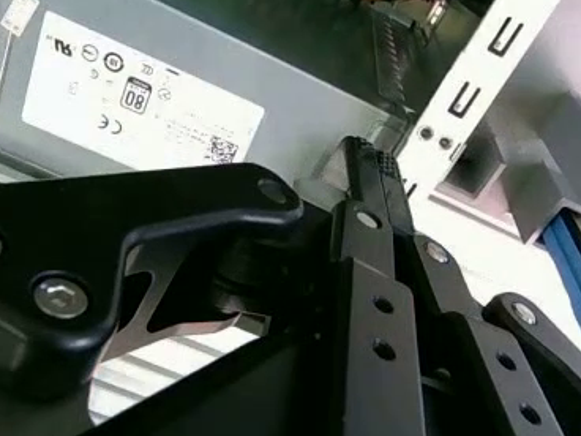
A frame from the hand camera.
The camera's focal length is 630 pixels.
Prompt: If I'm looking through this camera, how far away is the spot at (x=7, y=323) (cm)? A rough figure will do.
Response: It's about 7 cm away.

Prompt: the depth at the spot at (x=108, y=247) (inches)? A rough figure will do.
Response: Close to 3 in.

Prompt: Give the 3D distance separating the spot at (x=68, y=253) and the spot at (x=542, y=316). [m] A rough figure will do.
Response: Close to 0.09 m.

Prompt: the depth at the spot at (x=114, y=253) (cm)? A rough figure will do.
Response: Approximately 8 cm.

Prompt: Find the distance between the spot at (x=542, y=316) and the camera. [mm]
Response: About 118 mm.

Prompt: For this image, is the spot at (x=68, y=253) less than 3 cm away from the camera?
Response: No

